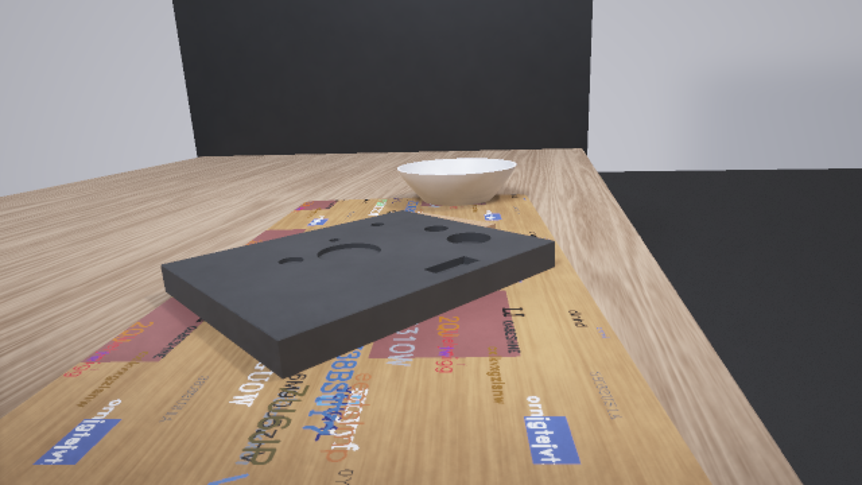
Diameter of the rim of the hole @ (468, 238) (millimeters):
32
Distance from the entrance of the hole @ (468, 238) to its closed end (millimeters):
7
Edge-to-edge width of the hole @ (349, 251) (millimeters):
43
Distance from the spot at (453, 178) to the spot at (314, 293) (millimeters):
293
